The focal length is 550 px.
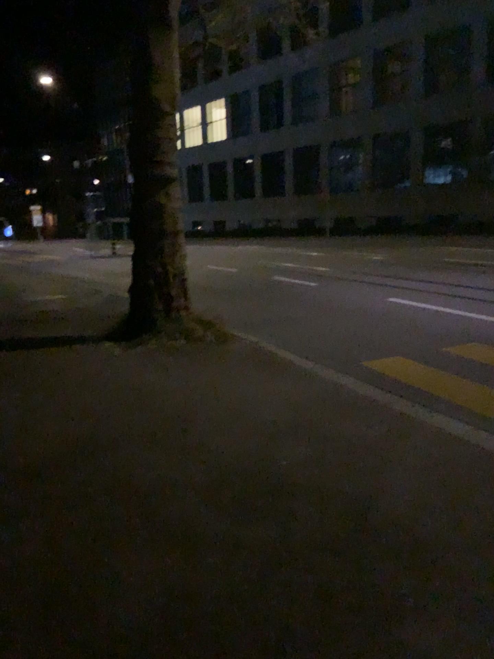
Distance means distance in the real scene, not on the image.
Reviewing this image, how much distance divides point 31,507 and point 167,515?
2.51ft

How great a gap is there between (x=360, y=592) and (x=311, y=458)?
135 cm

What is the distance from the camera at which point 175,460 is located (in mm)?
3562

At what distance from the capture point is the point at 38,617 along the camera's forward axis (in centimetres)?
214

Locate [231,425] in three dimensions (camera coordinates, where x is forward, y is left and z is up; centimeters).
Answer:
(420, 11, -78)

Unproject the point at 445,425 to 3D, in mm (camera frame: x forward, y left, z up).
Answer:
(4199, -1518, -781)

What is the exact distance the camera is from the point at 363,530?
9.04ft

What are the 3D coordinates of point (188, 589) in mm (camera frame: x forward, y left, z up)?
(2307, 243, -1118)

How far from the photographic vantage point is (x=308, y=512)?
293 cm

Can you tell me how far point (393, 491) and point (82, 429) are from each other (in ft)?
7.44

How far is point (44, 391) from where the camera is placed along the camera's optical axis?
4.97m

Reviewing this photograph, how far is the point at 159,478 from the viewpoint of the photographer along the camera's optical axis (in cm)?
331

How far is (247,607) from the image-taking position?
2199 mm

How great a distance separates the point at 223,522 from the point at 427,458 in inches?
59.9

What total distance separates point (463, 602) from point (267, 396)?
275 centimetres

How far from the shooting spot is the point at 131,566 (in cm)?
246

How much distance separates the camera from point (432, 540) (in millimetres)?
2654
